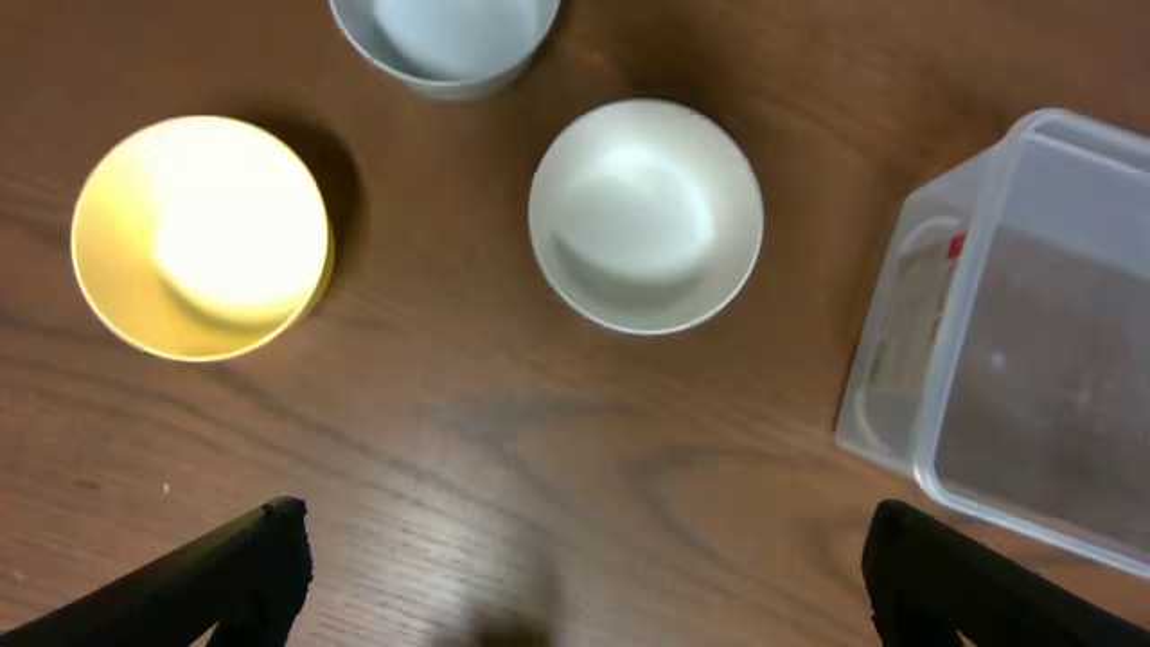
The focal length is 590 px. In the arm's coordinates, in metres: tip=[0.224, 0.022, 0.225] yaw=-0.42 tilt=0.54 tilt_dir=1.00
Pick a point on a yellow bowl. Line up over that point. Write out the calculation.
Yellow bowl: pixel (203, 234)
Where the gripper would land: (538, 417)
Offset right in the picture ~ -0.185 m
Offset up in the picture ~ 0.099 m
Picture right, in the arm's axes = (cos(yaw), sin(yaw)) = (cos(-0.42), sin(-0.42)) = (0.913, -0.408)
Picture up, in the arm's axes = (-sin(yaw), cos(yaw)) = (0.408, 0.913)
Move = offset right * picture right + offset up * picture up = -0.185 * (0.913, -0.408) + 0.099 * (0.408, 0.913) = (-0.129, 0.166) m
New position = tip + move = (0.224, 0.022) + (-0.129, 0.166) = (0.095, 0.188) m
Length of the move = sqrt((-0.129)**2 + 0.166**2) = 0.210 m
Lined up already (within 0.02 m)? 0.210 >= 0.02, so no
